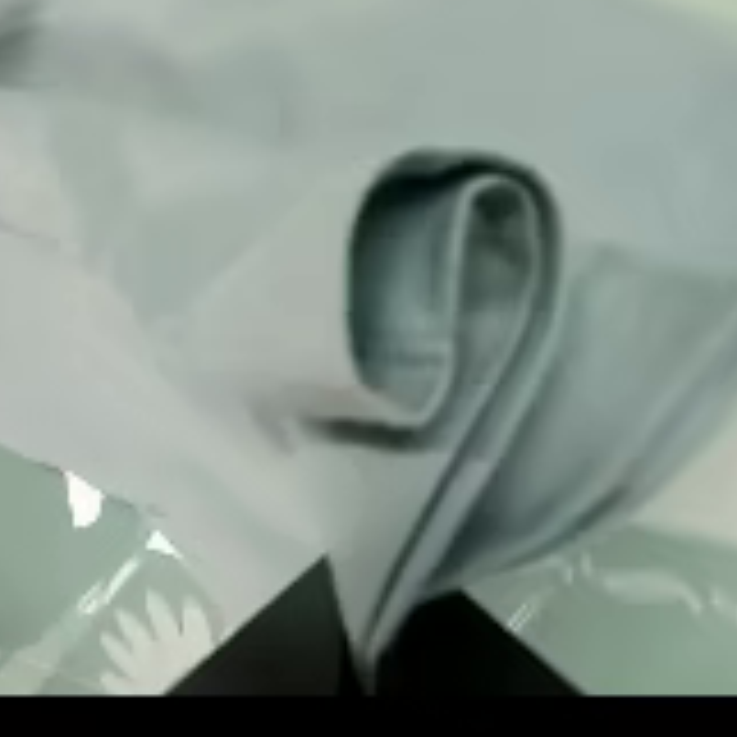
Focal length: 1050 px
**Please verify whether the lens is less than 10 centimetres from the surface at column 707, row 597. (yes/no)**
no

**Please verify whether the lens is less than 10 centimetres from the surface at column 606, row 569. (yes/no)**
no

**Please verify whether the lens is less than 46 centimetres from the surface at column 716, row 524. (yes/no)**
yes

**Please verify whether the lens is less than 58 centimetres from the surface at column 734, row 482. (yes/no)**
yes

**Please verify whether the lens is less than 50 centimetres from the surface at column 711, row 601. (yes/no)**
yes

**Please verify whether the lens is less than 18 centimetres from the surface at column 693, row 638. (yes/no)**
no

